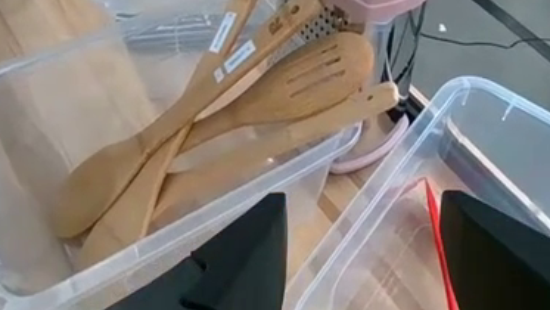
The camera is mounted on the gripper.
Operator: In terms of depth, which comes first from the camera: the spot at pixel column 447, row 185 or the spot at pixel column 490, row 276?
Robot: the spot at pixel column 490, row 276
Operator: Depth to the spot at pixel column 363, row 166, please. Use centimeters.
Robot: 48.1 cm
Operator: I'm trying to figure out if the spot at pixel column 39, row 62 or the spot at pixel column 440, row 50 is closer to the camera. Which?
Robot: the spot at pixel column 39, row 62
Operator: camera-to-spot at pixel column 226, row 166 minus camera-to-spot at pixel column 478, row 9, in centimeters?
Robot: -156.9 cm
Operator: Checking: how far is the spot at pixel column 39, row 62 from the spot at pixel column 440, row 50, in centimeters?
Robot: 168.6 cm
